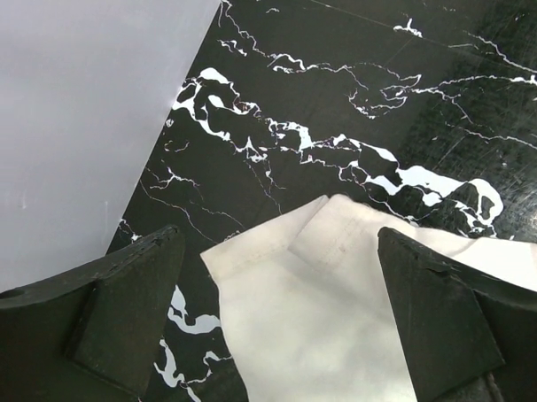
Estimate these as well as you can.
The horizontal offset in the image from the tool tip to the cream cloth at column 307, row 321 is 1.5 centimeters to the right.
